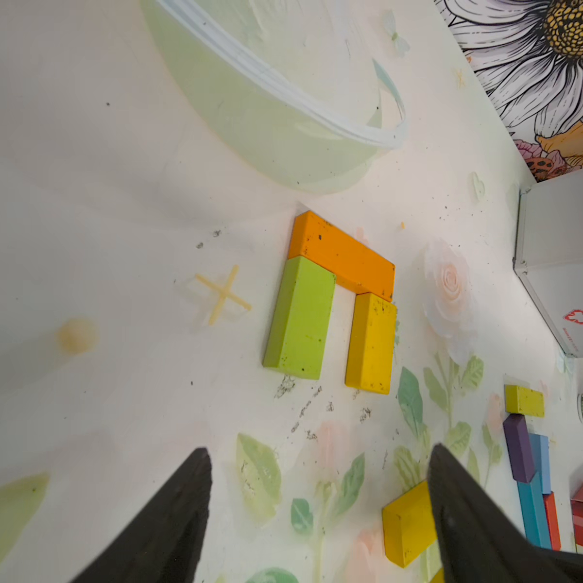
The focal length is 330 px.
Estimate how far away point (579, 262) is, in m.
0.405
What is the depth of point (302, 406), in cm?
19.1
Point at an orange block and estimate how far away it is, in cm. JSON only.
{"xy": [341, 257], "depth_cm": 21.0}
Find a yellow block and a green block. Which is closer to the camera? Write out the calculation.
Yellow block: at (371, 343), depth ≈ 21.7 cm
Green block: at (302, 318), depth ≈ 18.2 cm
Depths: 18.2 < 21.7
Answer: green block
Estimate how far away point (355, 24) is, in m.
0.283
